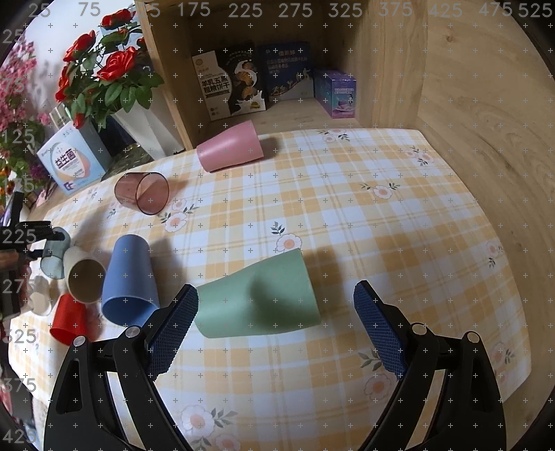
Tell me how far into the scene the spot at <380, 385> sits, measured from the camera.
It's 0.146m away.

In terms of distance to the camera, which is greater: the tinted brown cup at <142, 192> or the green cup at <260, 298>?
The tinted brown cup.

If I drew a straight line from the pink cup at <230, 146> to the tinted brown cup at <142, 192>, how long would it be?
Straight line: 0.159m.

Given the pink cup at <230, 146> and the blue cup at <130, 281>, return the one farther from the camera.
The pink cup, by depth.

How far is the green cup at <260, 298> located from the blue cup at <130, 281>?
Roughly 0.138m in a straight line.

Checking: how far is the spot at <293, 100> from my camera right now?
It's about 0.593m away.

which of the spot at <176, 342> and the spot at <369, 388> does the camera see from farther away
Looks like the spot at <369, 388>.

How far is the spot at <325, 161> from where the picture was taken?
0.345m.

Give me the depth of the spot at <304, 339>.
I'd say 0.188m.

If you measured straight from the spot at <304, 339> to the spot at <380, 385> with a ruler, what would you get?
Looks like 0.093m.

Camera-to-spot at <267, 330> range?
Maybe 0.164m.

